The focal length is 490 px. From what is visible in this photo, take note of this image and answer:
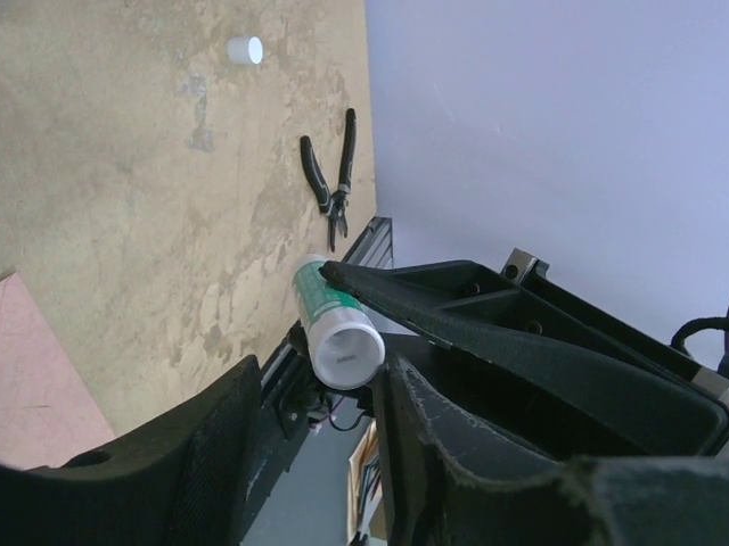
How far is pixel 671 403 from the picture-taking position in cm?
14.4

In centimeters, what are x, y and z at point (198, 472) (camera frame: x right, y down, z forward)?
(-2.5, 3.0, 7.1)

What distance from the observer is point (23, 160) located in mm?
243

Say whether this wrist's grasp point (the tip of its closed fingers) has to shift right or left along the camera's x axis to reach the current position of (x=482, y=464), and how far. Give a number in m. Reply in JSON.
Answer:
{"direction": "right", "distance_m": 0.029}

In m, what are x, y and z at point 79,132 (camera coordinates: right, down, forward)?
(-0.161, -0.080, 0.271)

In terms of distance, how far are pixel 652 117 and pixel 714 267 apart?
22.7 cm

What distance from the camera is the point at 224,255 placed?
1.376 ft

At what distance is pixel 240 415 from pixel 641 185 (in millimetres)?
682

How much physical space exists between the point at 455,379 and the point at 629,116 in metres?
0.56

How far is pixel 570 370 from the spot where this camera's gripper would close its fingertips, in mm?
76

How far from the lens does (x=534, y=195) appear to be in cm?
70.3

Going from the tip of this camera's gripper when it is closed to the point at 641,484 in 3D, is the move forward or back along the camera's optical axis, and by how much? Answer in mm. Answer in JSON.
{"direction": "back", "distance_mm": 115}

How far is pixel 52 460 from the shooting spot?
28.5 cm

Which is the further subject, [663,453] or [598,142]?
[598,142]

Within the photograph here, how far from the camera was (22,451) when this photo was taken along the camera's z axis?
0.27m

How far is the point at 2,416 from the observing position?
0.25 metres

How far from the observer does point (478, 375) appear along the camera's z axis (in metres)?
0.20

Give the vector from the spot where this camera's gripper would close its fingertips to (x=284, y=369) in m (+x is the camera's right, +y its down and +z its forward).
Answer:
(-0.079, 0.084, 0.404)

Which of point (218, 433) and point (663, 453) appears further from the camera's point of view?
point (663, 453)

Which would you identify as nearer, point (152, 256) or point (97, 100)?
point (97, 100)

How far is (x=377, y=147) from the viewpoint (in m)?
0.75

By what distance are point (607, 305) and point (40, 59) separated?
75.8 cm

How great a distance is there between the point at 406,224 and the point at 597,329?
646mm

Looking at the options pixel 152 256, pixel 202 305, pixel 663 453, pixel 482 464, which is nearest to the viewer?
pixel 482 464

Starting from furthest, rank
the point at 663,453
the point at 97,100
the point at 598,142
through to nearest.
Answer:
1. the point at 598,142
2. the point at 97,100
3. the point at 663,453

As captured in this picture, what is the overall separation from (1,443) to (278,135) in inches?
13.00

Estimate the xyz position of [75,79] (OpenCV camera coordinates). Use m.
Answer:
(-0.159, -0.107, 0.264)
